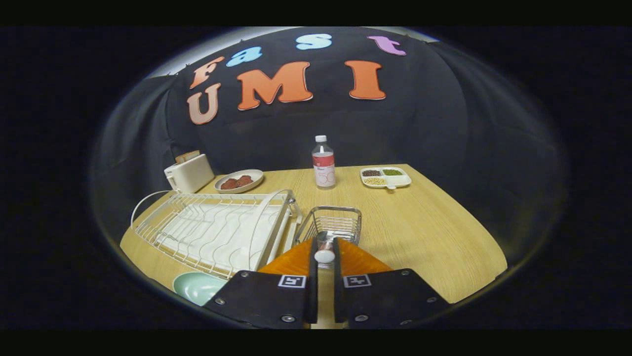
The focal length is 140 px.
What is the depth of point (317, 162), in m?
0.406
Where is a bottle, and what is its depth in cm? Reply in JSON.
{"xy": [323, 152], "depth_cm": 39.6}
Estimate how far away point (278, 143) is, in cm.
61.8
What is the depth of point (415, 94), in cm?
49.4
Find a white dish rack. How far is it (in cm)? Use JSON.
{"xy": [216, 231], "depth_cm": 26.2}
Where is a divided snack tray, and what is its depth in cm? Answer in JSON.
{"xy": [391, 182], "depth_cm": 40.9}
